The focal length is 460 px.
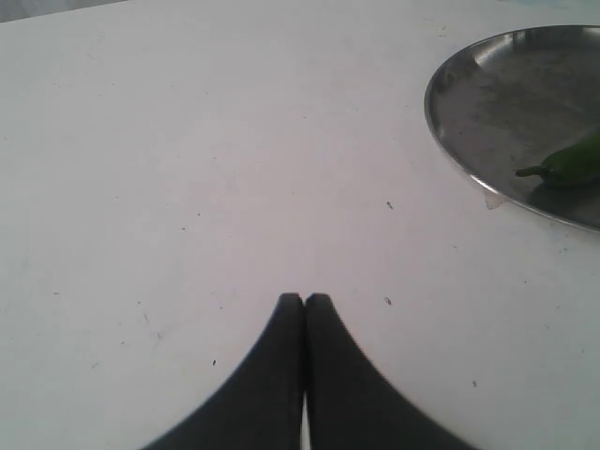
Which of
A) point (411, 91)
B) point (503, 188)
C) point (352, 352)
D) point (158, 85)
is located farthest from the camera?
point (158, 85)

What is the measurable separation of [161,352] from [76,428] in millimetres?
47

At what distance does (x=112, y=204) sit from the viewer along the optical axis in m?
0.32

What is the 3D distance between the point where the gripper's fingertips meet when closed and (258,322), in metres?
0.12

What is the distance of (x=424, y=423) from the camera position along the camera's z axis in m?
0.07

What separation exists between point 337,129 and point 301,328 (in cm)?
28.3

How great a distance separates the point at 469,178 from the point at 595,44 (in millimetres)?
210

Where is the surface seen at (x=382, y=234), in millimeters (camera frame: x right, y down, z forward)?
(50, 18, 275)

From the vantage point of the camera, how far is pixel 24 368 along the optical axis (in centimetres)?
23.2

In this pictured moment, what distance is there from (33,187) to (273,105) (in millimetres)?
198

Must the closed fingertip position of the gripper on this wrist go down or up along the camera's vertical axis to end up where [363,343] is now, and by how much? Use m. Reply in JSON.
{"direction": "down", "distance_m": 0.036}

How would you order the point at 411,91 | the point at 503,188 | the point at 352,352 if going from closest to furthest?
the point at 352,352 → the point at 503,188 → the point at 411,91

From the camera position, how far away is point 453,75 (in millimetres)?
397

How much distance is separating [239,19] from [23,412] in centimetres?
47.9

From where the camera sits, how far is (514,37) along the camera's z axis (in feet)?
1.38

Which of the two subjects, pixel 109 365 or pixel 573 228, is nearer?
pixel 109 365

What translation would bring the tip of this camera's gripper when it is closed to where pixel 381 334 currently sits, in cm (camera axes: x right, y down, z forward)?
(3.9, 3.2, 10.7)

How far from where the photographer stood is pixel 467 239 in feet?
0.88

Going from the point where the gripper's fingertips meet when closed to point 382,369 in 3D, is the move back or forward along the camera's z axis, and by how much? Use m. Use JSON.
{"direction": "forward", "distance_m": 0.093}

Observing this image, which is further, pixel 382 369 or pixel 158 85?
pixel 158 85

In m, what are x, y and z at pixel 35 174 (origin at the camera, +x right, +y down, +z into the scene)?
(-0.203, -0.022, 0.358)

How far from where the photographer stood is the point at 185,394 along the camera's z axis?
0.701 feet

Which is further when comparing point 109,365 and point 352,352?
point 109,365

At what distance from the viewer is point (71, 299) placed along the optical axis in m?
0.26

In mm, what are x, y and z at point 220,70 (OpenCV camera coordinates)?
(-78, -133, 462)

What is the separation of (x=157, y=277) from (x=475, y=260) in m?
0.18

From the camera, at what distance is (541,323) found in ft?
0.73
